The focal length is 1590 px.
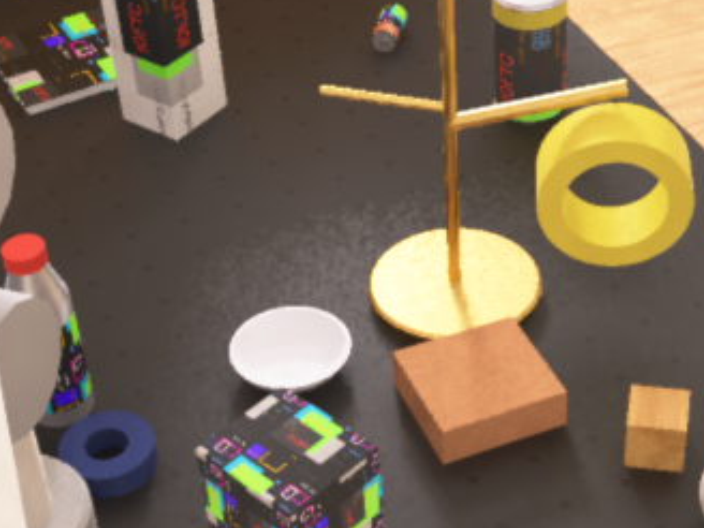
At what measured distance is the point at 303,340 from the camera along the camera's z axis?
1232 millimetres

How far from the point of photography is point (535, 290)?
1.246 meters

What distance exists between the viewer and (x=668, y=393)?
3.638 ft

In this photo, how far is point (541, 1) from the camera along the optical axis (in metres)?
1.380

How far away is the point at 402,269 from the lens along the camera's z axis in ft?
4.192

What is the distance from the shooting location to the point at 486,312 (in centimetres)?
123.0

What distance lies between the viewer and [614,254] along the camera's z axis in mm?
1174

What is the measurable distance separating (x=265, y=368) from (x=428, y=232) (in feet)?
0.639

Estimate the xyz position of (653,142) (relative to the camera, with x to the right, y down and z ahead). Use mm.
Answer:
(212, -85, 1117)

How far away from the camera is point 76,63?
1564 mm

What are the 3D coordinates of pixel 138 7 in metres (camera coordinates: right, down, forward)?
(-0.186, -0.224, 1.395)

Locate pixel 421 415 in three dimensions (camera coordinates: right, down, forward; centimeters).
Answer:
(5.0, 10.9, 114.4)

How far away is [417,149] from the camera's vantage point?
4.698 feet
